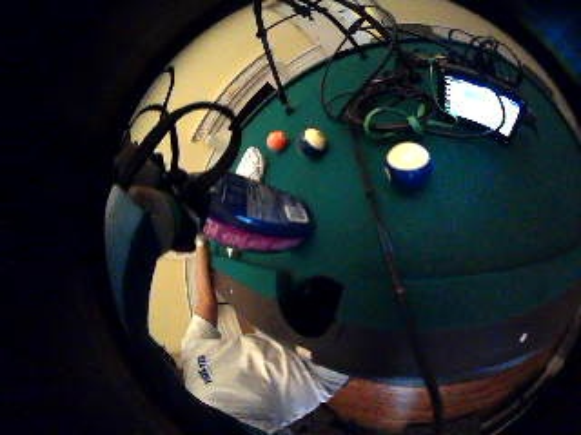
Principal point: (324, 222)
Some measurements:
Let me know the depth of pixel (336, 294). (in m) About 0.185 meters
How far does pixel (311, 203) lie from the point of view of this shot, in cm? About 25.9 centimeters
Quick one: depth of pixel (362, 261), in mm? About 181 millimeters
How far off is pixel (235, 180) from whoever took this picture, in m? About 0.153 meters
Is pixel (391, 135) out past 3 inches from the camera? Yes
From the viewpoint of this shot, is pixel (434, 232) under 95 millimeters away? No
